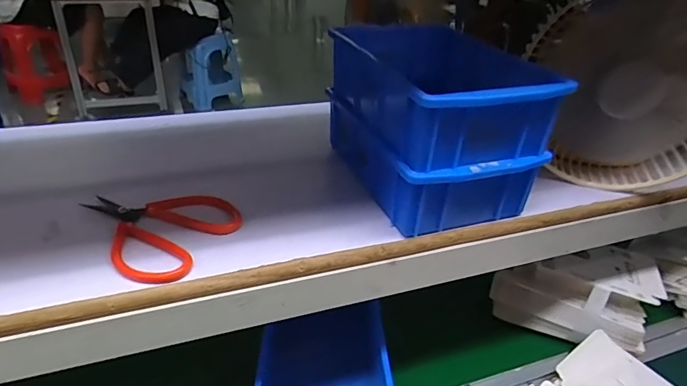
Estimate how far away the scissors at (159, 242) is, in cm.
36.2
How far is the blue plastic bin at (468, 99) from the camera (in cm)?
40.5
